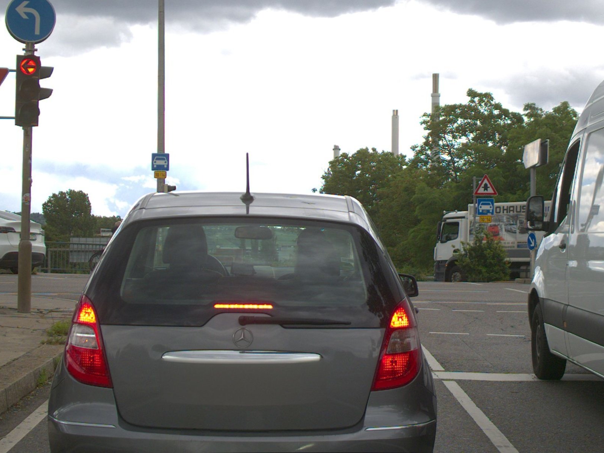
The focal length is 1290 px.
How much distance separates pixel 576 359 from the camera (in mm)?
10391

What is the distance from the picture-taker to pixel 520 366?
1272 centimetres

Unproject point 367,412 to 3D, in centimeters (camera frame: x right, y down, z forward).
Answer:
(28, 79, 551)

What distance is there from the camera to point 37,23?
620 inches

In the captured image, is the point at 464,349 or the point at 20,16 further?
the point at 20,16

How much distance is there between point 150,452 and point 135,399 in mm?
241

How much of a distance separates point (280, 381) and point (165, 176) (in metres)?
38.4

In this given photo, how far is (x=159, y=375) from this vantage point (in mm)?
5491

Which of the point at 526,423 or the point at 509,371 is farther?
the point at 509,371

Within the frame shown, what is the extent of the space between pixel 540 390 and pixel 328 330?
5.89 meters

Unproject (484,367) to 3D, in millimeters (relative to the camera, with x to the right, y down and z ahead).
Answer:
(1776, 1356, 12563)

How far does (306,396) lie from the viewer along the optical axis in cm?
534

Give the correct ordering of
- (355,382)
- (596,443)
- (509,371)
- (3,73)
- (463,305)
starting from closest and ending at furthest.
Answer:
(355,382) → (596,443) → (509,371) → (3,73) → (463,305)

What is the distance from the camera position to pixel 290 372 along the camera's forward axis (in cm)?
551

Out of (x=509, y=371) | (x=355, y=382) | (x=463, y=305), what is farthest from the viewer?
(x=463, y=305)

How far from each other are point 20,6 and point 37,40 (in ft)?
6.70

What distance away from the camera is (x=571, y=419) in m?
9.42

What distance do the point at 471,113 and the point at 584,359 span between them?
64.6 m

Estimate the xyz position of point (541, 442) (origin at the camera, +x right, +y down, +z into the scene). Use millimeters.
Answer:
(1571, 1407, 8491)

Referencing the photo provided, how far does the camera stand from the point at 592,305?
9.59 metres

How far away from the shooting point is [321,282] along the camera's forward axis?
18.3 ft

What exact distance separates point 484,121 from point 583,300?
68.4m

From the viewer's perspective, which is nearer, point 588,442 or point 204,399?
point 204,399
